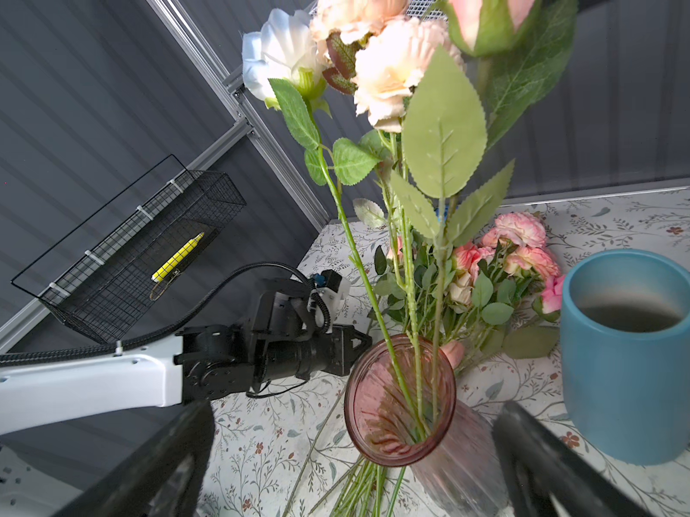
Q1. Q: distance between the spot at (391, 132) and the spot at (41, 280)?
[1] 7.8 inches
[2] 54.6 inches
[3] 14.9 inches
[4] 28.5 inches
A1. [4]

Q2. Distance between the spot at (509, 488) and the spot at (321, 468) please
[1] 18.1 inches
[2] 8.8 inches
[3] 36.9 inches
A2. [1]

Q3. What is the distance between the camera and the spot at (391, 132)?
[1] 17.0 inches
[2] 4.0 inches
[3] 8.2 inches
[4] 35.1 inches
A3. [3]

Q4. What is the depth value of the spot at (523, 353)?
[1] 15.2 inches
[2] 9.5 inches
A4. [1]

